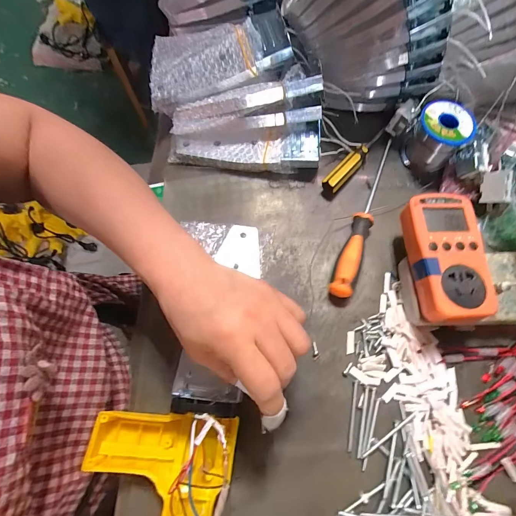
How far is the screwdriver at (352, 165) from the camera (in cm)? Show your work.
Edge pixels: (381, 131), (323, 195)
Physical size parallel to the image plane ≈ 11.2 cm
Size in pixels = √((381 − 323)² + (195 − 131)²) = 86 px
Focal length ≈ 300 px
Depth = focal length × physical size ÷ size in pixels = 300 × 11.2 ÷ 86 = 39.1 cm
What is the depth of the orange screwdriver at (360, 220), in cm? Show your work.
Edge pixels: (388, 139), (341, 300)
Physical size parallel to the image plane ≈ 19.9 cm
Size in pixels = √((388 − 341)² + (300 − 139)²) = 168 px
Depth = focal length × physical size ÷ size in pixels = 300 × 19.9 ÷ 168 = 35.5 cm
